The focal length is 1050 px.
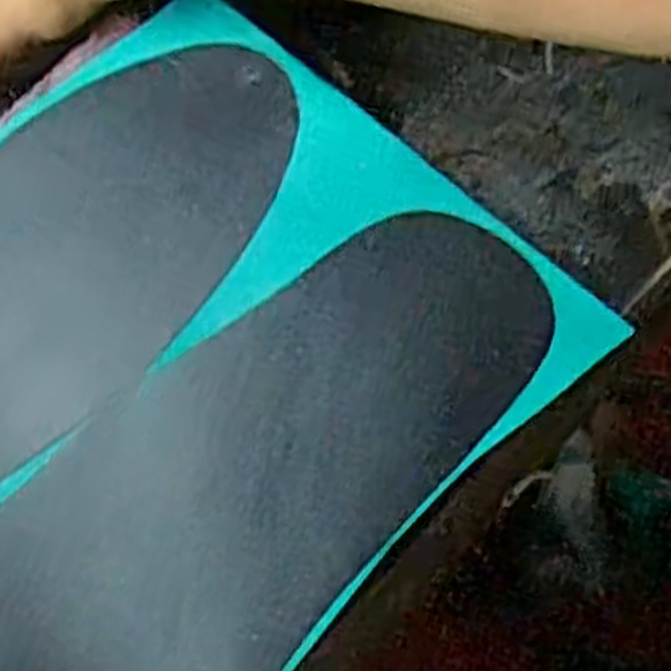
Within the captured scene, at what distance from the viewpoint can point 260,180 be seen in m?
0.38

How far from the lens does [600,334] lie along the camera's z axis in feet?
0.97

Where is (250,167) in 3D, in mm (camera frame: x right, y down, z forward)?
(-30, -59, 374)

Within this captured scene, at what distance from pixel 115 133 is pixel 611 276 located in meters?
0.17

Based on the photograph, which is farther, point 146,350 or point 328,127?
point 146,350

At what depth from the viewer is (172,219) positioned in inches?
14.89

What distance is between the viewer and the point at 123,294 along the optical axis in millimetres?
383

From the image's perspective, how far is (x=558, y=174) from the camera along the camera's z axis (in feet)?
1.18

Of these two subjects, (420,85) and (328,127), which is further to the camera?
(420,85)

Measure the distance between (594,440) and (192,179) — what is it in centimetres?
20.4

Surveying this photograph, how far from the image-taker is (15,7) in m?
0.35

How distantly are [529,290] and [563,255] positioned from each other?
54mm

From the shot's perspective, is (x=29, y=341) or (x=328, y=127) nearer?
(x=328, y=127)

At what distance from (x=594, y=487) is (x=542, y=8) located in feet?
0.70

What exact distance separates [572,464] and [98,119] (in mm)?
240

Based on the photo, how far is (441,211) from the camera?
12.43 inches

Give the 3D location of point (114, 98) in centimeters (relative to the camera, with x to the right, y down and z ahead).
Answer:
(-7.5, -8.1, 36.0)

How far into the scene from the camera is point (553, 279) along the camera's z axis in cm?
30.3

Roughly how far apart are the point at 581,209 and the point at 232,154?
12.2 cm

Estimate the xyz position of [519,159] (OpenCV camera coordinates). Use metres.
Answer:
(0.064, -0.061, 0.365)

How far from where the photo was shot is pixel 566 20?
0.31 metres
